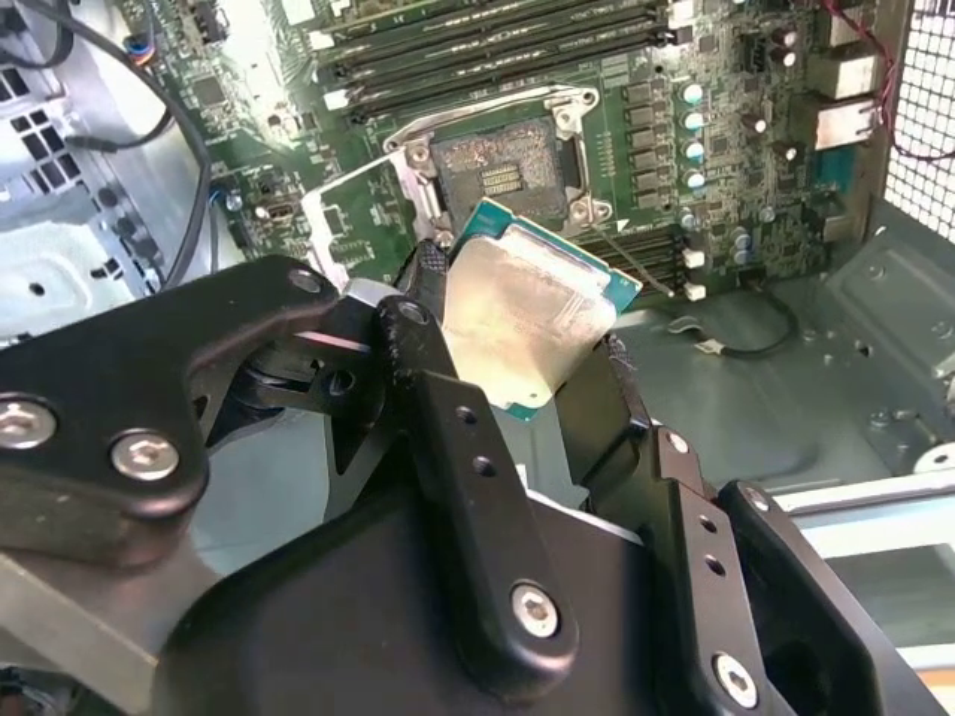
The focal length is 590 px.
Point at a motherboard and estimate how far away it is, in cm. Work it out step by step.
Pixel: (681, 134)
Endpoints: (212, 152), (852, 152)
Size in the image = 852 - 212 = 640 px
Physical size ≈ 30.2 cm
Depth = focal length * physical size / size in the image = 590 * 30.2 / 640 = 27.8 cm
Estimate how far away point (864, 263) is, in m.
0.25
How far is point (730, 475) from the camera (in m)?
0.23
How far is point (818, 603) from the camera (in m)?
0.09
